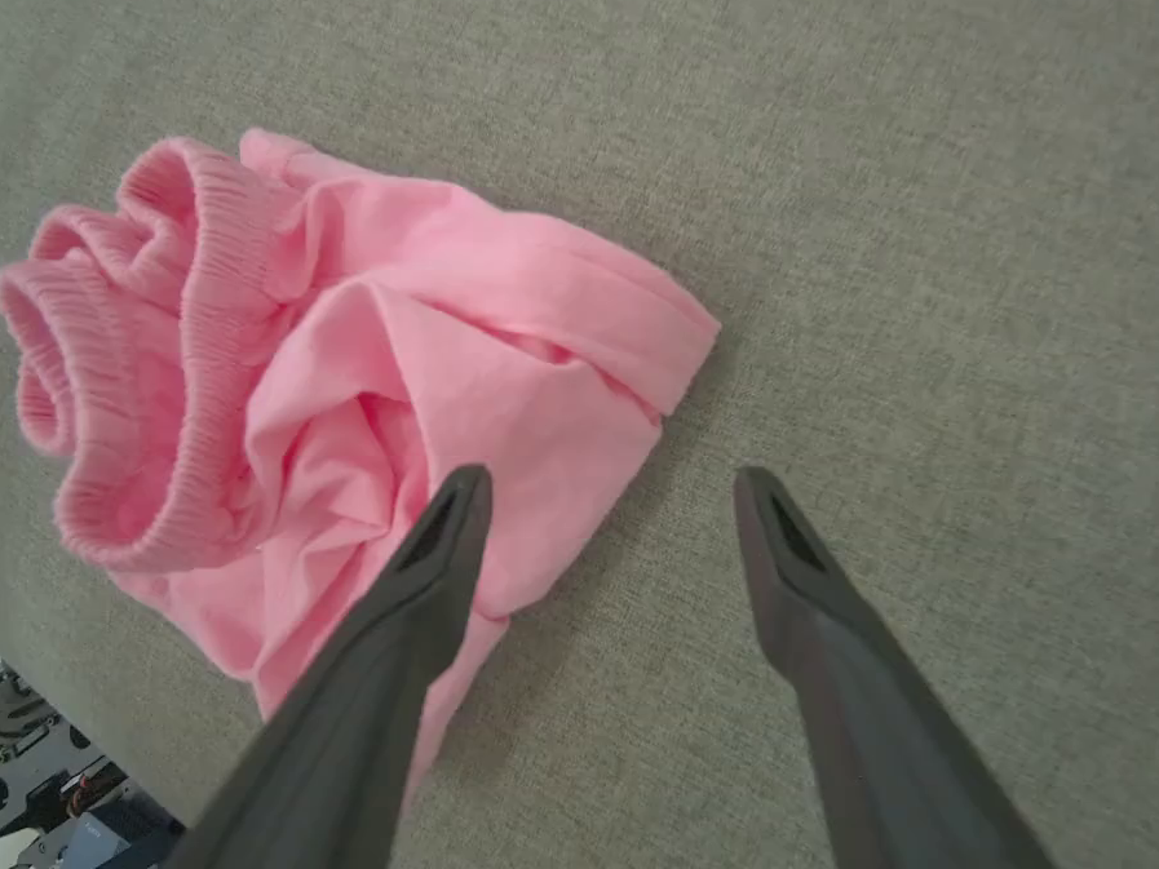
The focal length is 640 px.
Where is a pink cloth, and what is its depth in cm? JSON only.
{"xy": [310, 331], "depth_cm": 14.0}
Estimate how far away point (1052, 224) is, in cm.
16.3
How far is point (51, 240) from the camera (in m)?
0.168
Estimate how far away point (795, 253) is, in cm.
17.5
